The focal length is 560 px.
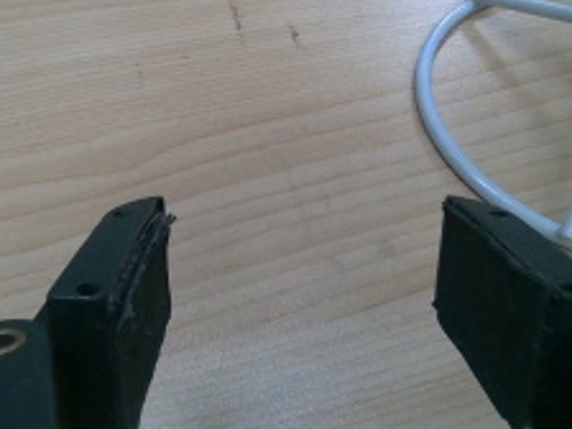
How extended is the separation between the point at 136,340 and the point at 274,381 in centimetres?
7.7

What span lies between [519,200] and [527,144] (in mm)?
25

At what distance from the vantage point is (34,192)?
180 millimetres

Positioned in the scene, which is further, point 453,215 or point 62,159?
point 62,159

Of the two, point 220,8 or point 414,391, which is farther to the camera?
point 220,8

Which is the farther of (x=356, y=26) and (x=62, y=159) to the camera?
(x=356, y=26)

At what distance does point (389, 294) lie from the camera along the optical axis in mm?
163

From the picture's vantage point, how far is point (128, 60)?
21.5 centimetres

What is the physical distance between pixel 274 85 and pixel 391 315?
97 millimetres

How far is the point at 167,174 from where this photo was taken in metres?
0.185

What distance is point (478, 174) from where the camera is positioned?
0.182 m

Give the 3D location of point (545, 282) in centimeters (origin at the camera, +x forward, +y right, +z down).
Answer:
(7.7, 3.5, 0.9)

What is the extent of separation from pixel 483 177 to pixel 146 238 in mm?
128

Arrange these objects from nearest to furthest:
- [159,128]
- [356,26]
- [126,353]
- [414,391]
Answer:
[126,353], [414,391], [159,128], [356,26]

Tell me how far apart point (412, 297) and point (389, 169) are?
0.046 metres

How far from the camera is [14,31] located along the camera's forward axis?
223 mm

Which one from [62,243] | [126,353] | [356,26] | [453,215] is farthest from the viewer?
[356,26]

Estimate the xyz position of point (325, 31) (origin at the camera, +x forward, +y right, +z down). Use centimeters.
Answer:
(22.6, 1.6, -7.4)

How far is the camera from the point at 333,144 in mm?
193

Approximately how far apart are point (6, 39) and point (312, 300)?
0.168 metres

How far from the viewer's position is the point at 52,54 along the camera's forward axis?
216 millimetres

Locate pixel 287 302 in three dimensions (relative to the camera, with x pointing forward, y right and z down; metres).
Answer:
(0.161, 0.000, 0.025)

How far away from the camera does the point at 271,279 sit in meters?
0.165
